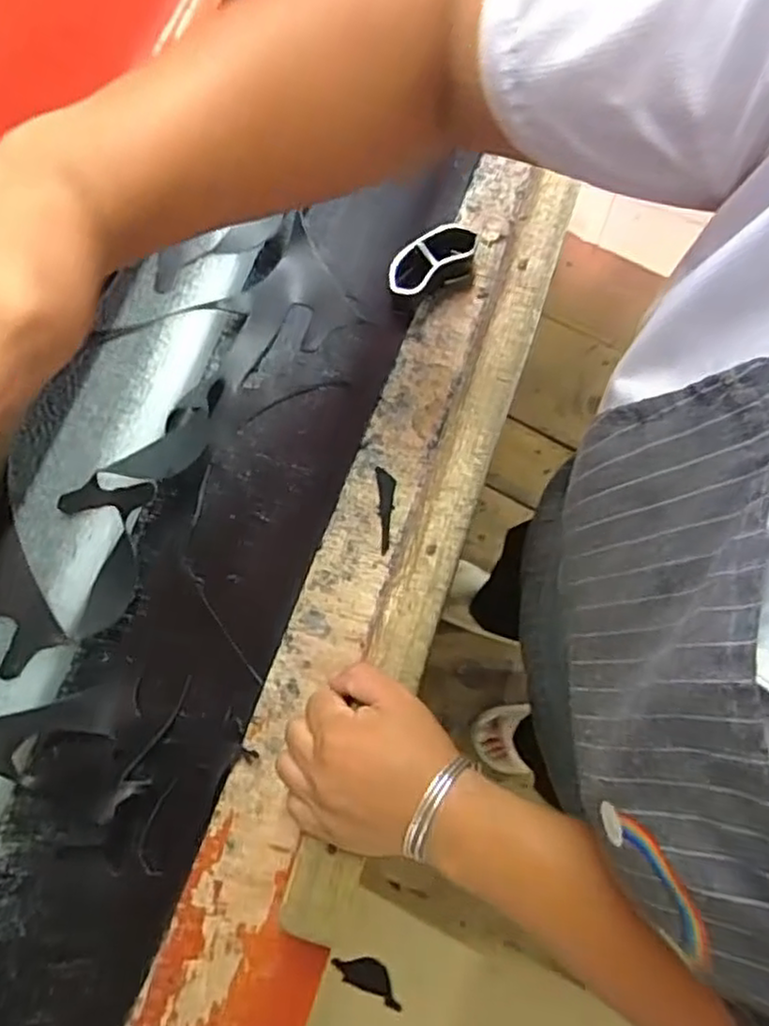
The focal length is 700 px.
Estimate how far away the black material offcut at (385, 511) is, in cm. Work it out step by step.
Edges: (382, 467), (386, 554)
True size ≈ 6.5 cm
Apparent size = √((386 − 382)² + (554 − 467)²) = 87 px
Depth = focal length × true size / apparent size = 700 × 6.5 / 87 = 52.3 cm
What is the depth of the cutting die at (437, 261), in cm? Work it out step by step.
Edges: (387, 280), (477, 241)
True size ≈ 7.7 cm
Apparent size = √((477 − 387)² + (280 − 241)²) = 98 px
Depth = focal length × true size / apparent size = 700 × 7.7 / 98 = 55.0 cm
